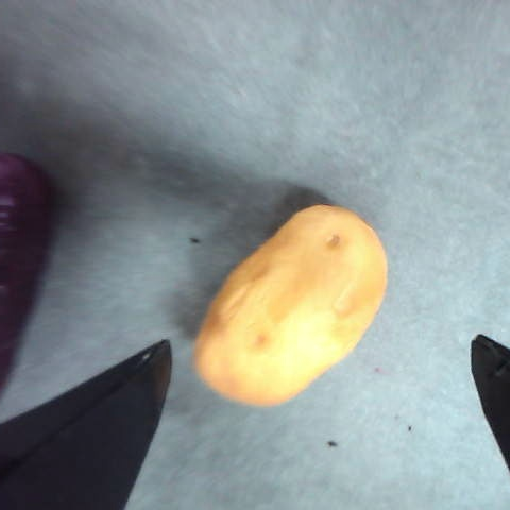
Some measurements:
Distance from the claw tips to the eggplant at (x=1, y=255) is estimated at 15.6 cm.
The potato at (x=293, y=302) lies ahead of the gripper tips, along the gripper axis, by 5.5 cm.
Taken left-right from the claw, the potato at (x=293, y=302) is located 1.1 cm left.
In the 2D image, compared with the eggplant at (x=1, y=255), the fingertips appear lower.
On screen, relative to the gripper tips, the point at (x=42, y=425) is lower.
